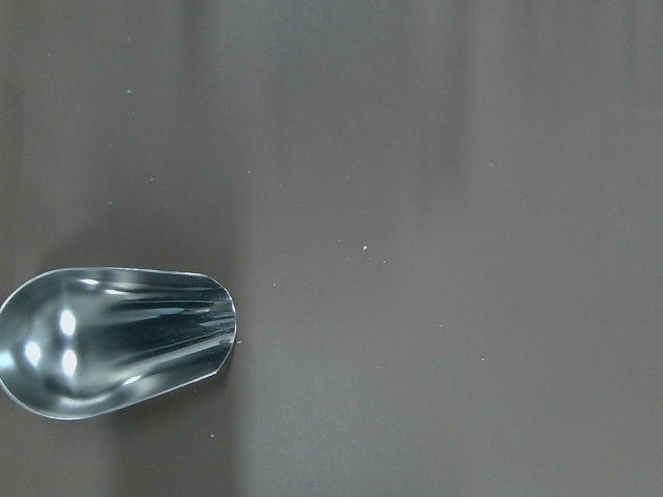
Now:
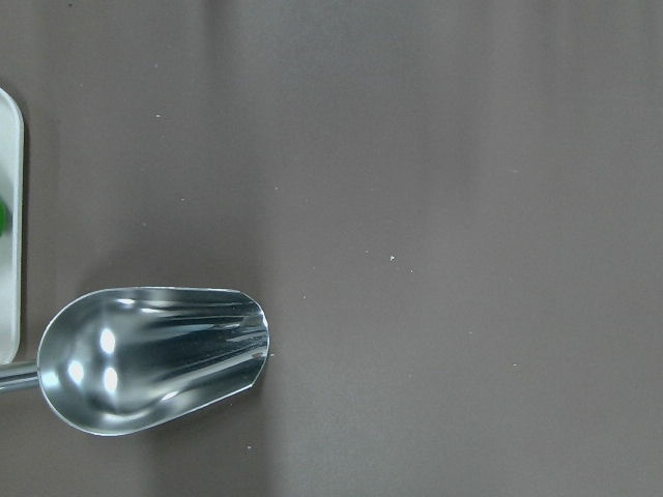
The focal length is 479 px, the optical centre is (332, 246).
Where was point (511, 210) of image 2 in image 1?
[485, 205]
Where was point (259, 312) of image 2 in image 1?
[227, 298]
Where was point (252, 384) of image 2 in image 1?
[217, 371]
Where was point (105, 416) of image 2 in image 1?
[62, 400]
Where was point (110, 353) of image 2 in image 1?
[70, 335]
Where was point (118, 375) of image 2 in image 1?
[78, 358]
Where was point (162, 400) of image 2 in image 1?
[123, 384]
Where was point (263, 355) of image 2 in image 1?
[230, 342]
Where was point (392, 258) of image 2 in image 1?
[364, 248]
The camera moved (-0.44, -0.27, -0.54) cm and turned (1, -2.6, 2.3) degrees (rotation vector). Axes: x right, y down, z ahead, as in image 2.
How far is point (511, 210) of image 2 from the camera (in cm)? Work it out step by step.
Same point in image 1: (485, 205)
Lens distortion: small
With the camera's turn undone = (485, 205) rotated by (-1, 2.6, -2.3) degrees = (507, 206)
Shift in x = 507 - 511 = -4 px, too small to triangulate
Depth by eye ≈ 35.5 cm
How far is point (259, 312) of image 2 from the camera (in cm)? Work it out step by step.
Same point in image 1: (227, 298)
Lens distortion: small
With the camera's turn undone = (227, 298) rotated by (-1, 2.6, -2.3) degrees = (252, 310)
Shift in x = 252 - 259 = -7 px, too small to triangulate
Depth by eye ≈ 35.4 cm
